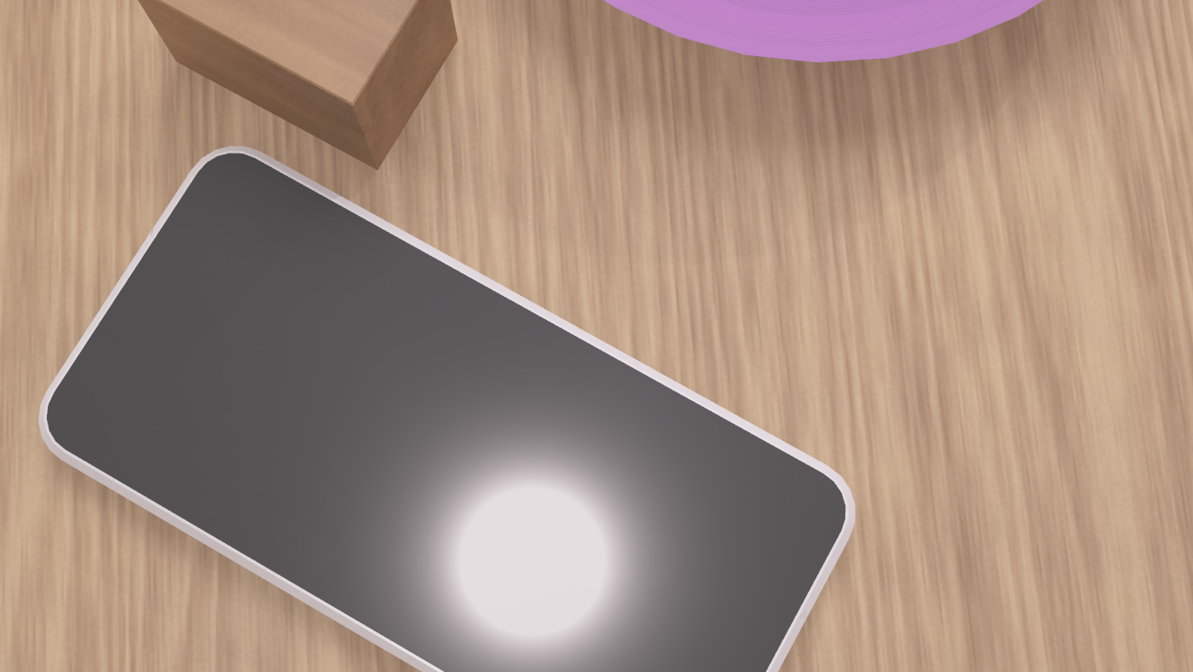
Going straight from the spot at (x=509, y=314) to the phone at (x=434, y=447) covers 2.9 centimetres.
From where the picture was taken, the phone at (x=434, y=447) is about 31.5 centimetres away.
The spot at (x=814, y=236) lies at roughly 33.3 centimetres from the camera.
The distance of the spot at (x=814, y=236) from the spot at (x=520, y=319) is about 6.1 centimetres.
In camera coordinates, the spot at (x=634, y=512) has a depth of 31.2 centimetres.
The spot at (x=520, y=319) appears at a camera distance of 32.1 centimetres.
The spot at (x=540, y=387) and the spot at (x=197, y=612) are 7.6 centimetres apart.
